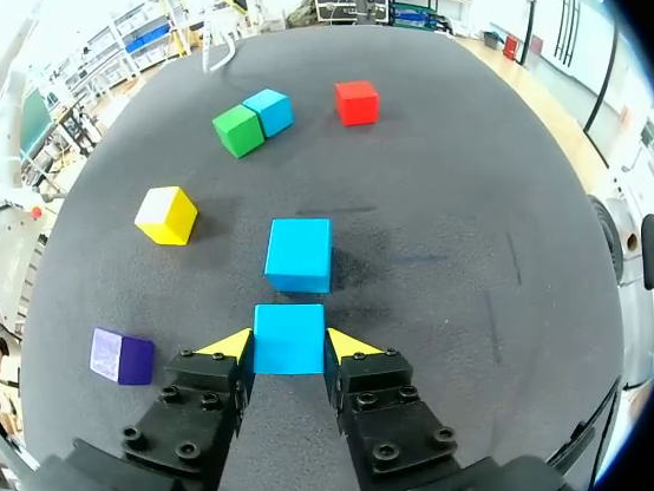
Q1. Judging by depth only, is point (324, 443) nearer to the viewer than point (122, 168)? True or false?
A1. True.

Q2. Give the depth of the spot at (288, 339) relative to the camera. Round it.
A2. 10 centimeters.

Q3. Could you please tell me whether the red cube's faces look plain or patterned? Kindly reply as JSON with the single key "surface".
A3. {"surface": "plain"}

Q4. Work out how far point (246, 208) is from the camera's viewpoint. Round it.
A4. 17 centimeters.

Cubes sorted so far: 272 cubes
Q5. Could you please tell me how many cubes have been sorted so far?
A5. 272 cubes

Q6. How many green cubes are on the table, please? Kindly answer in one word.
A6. One

Q7. Along the viewing direction, how far away is point (465, 406)? Round it.
A7. 10 centimeters.

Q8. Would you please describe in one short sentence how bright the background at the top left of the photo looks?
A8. The background at the top left looks very bright and washed out.

